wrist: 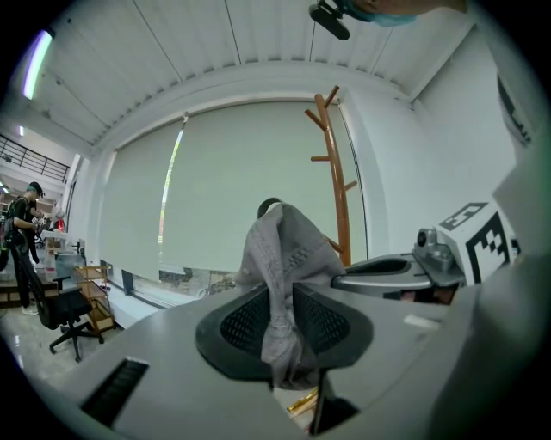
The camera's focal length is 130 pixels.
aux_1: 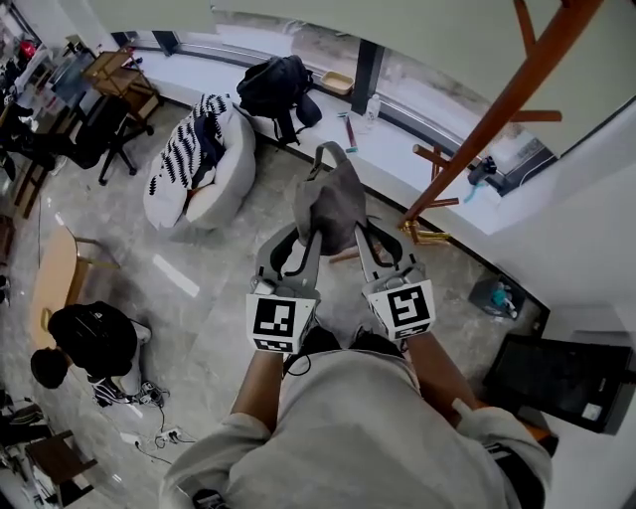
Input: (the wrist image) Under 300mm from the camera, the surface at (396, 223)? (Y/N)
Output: N
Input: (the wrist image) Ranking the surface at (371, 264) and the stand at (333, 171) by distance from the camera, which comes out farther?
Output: the stand at (333, 171)
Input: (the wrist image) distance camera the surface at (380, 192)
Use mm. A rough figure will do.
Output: ~754mm
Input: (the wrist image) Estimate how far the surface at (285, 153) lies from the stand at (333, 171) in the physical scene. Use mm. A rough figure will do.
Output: ~756mm
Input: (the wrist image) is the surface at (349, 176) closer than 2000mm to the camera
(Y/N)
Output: Y
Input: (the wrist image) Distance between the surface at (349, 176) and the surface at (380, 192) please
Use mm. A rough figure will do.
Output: ~281mm
